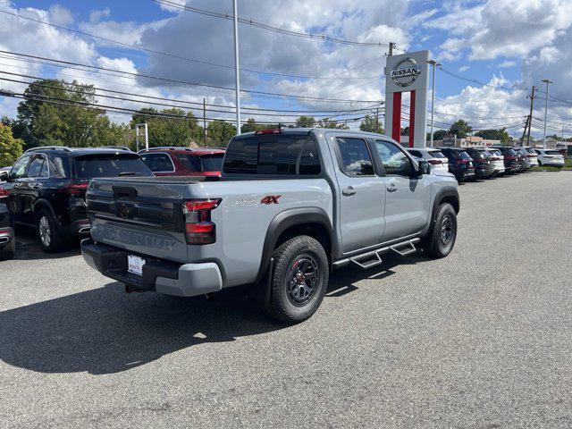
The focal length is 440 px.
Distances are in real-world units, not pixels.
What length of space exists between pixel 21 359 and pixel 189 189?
6.57 ft

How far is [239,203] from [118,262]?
4.36ft

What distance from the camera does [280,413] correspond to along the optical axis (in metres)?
2.85

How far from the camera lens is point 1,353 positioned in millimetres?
3744

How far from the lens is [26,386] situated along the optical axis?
3217mm

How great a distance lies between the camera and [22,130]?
7950 centimetres

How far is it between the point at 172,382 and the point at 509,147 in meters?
28.7

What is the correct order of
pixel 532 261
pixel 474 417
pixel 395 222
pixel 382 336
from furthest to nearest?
1. pixel 532 261
2. pixel 395 222
3. pixel 382 336
4. pixel 474 417

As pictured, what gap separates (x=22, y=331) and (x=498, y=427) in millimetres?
4091

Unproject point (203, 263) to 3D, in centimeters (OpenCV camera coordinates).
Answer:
(-65, 38, 347)

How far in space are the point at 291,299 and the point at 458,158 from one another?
60.8 ft

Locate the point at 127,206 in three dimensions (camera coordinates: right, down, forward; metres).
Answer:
(-1.41, -0.07, 3.93)

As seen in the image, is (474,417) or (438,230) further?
(438,230)

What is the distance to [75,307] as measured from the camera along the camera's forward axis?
4.80 m

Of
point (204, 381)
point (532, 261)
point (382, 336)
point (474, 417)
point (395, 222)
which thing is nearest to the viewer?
point (474, 417)

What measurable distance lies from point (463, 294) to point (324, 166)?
223 cm

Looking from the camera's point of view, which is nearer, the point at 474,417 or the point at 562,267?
the point at 474,417

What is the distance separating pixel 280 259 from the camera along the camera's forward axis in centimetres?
396

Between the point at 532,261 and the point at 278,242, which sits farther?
the point at 532,261

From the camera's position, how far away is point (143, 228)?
3.81 metres

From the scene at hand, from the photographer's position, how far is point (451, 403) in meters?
2.92

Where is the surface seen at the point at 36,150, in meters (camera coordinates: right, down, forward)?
(-4.62, -1.18, 8.16)

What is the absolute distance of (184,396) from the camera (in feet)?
10.0
